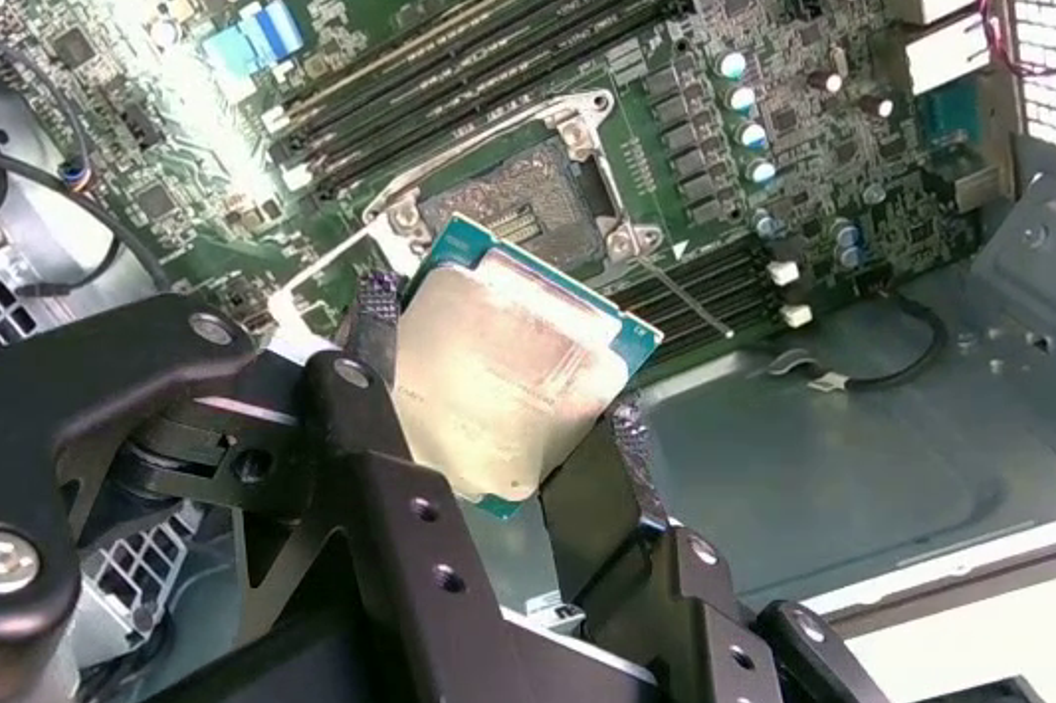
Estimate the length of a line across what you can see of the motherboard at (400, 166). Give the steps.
Real size ≈ 31.7 cm
Endpoints: (94, 166), (932, 166)
Size in the image = 932 − 94 = 838 px
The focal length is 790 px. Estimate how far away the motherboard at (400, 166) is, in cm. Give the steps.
Distance = focal length × real size / size in the image = 790 × 31.7 / 838 = 29.9 cm
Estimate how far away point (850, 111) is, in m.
0.281
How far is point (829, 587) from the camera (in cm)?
21.4
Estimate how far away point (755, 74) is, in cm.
27.5
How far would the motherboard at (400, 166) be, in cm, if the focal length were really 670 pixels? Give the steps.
Distance = focal length × real size / size in the image = 670 × 31.7 / 838 = 25.3 cm
